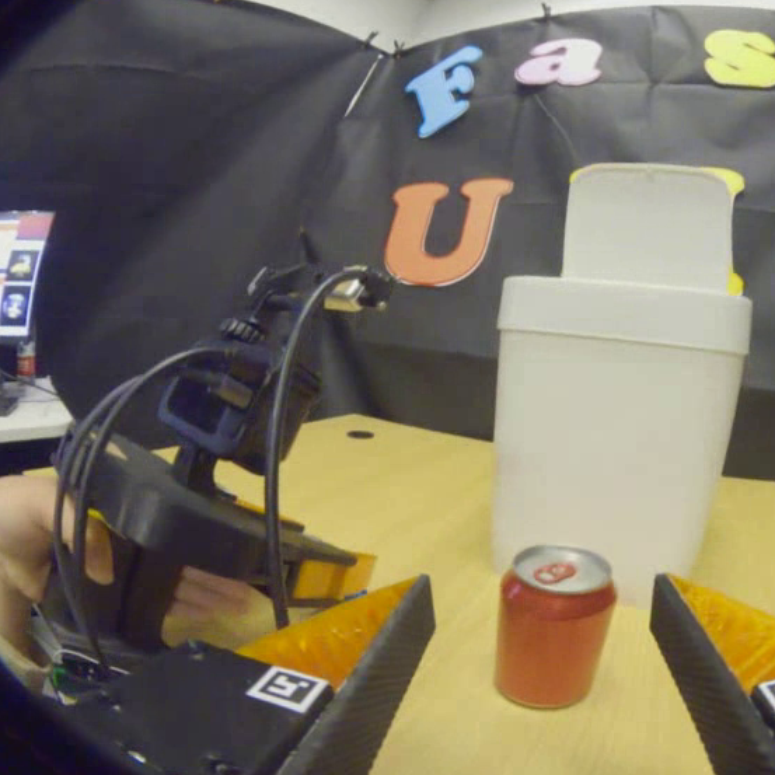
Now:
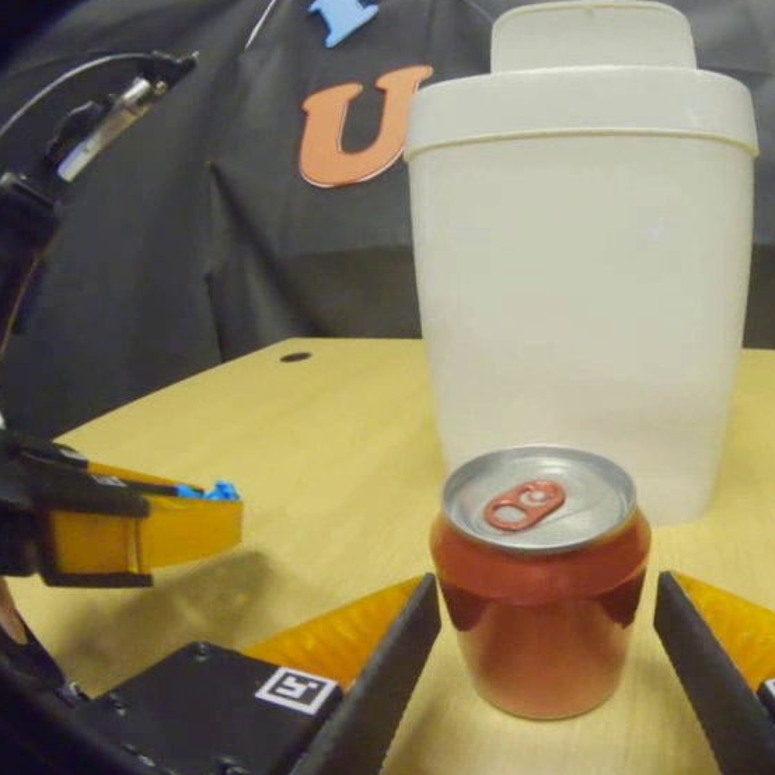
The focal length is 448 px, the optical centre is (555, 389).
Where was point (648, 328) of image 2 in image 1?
[648, 482]
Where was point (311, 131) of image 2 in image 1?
[399, 224]
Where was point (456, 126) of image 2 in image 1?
[533, 319]
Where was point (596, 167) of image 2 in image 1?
[629, 367]
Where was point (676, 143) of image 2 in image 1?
[687, 354]
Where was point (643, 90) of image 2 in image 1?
[671, 310]
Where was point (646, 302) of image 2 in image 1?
[650, 464]
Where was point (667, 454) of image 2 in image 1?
[651, 568]
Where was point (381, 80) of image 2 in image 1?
[466, 187]
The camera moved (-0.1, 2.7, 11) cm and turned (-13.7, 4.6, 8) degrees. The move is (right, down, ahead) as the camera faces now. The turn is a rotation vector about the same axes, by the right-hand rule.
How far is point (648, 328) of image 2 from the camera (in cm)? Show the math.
Same point in image 1: (648, 482)
Lens distortion: too large to triangulate
Depth by eye ≈ 23.2 cm
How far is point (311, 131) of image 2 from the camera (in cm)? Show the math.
Same point in image 1: (399, 224)
Lens distortion: too large to triangulate
Depth by eye ≈ 70.9 cm
